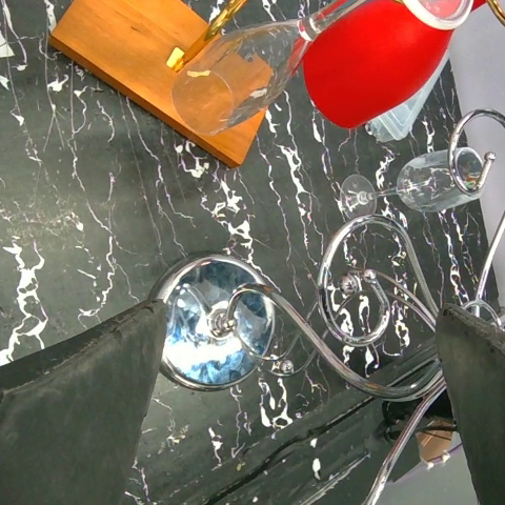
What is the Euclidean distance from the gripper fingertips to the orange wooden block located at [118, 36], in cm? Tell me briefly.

Looks like 40.5 cm.

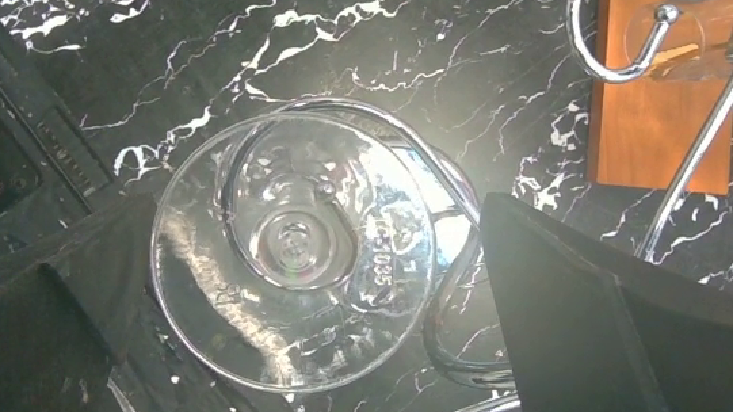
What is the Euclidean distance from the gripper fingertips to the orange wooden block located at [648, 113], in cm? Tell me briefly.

Looks like 44.0 cm.

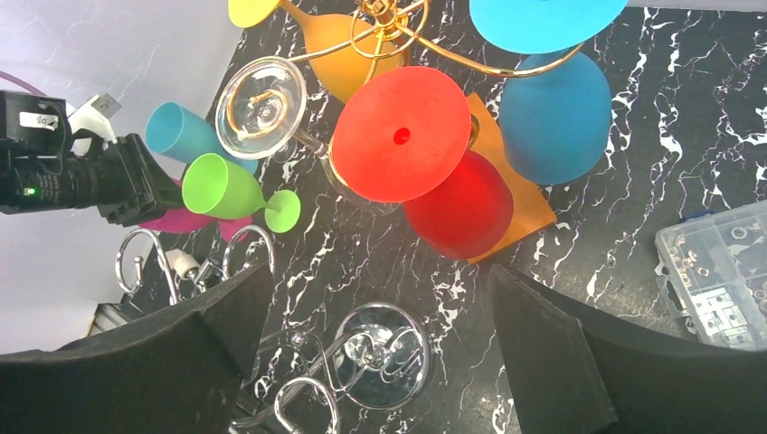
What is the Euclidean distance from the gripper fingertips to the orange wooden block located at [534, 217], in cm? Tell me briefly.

Looks like 38.0 cm.

